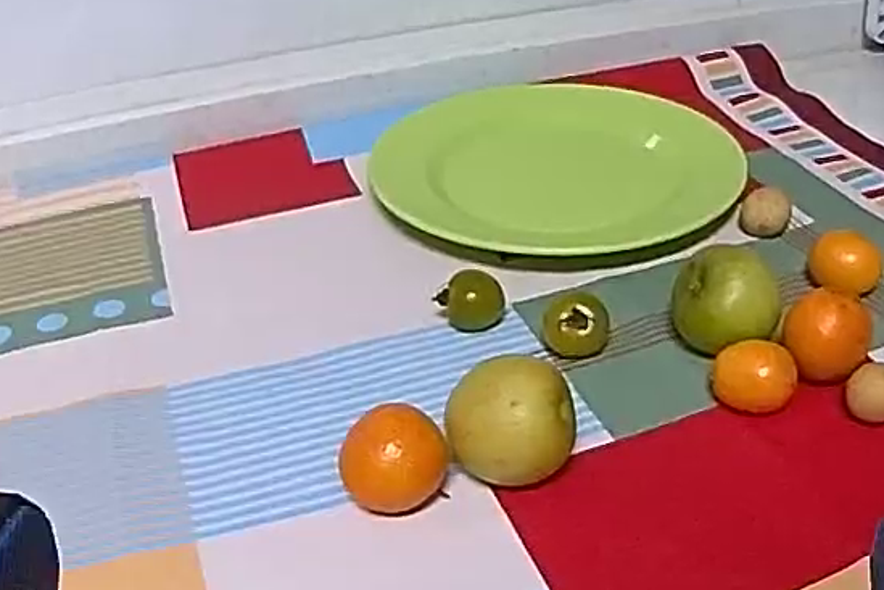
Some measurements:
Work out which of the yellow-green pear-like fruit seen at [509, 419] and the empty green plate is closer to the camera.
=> In the comparison between the yellow-green pear-like fruit seen at [509, 419] and the empty green plate, the closer to the camera is the yellow-green pear-like fruit.
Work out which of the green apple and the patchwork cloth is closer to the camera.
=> In the comparison between the green apple and the patchwork cloth, the closer to the camera is the patchwork cloth.
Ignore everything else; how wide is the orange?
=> A grasp on the orange requires a jaw opening of about 4.1 centimeters.
